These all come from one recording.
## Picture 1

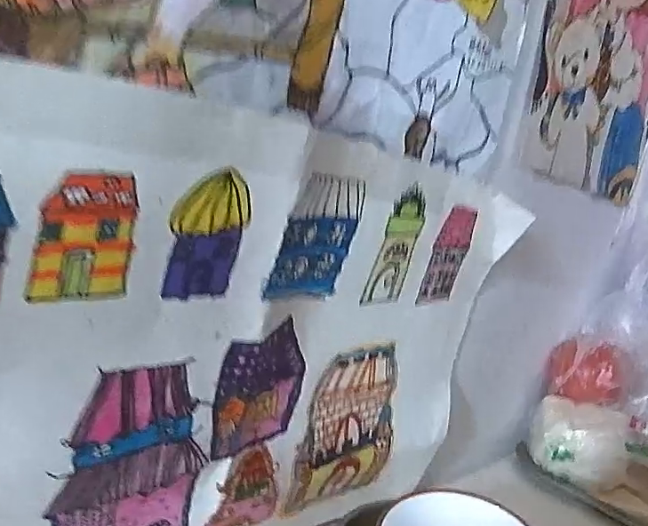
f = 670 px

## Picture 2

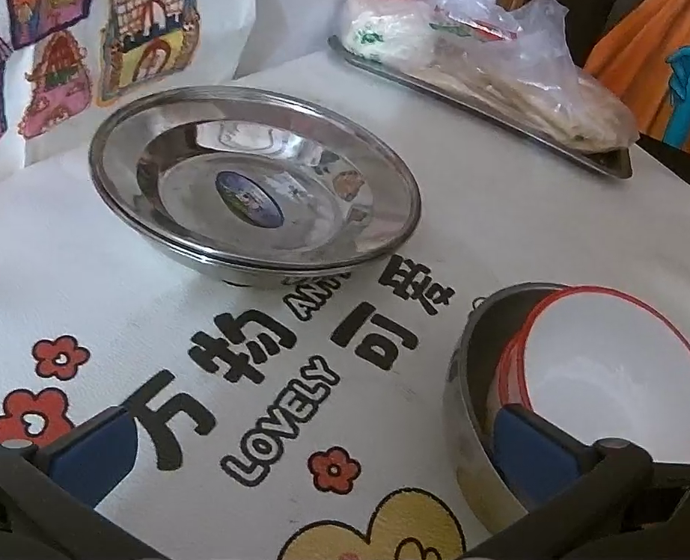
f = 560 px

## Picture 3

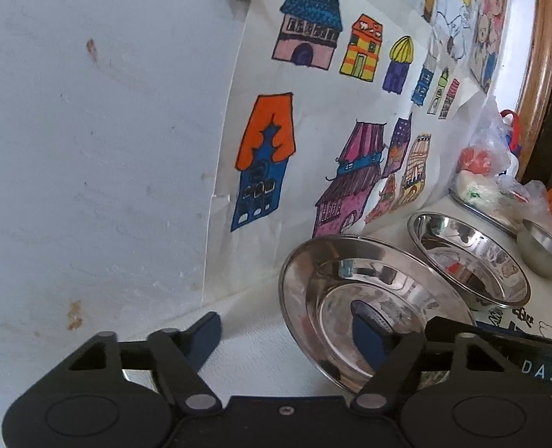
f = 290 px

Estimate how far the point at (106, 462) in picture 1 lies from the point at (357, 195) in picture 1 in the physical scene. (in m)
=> Somewhere around 0.172 metres.
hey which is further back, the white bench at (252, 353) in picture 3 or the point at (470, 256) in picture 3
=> Probably the point at (470, 256) in picture 3.
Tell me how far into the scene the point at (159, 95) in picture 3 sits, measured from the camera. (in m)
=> The depth is 0.104 metres.
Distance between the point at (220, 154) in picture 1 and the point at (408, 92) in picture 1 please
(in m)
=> Close to 0.118 metres.
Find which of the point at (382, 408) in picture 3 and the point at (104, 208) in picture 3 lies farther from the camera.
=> My answer is the point at (104, 208) in picture 3.
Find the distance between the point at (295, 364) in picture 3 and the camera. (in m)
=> Close to 0.158 metres.
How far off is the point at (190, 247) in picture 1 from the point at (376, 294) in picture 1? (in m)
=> Roughly 0.131 metres.
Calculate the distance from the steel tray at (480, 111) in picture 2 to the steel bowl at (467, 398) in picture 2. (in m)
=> About 0.368 metres apart.
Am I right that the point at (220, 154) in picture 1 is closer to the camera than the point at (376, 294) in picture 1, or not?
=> yes
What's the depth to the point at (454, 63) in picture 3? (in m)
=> Looks like 0.272 metres.
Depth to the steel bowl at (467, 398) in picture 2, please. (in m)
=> 0.169 metres or so.
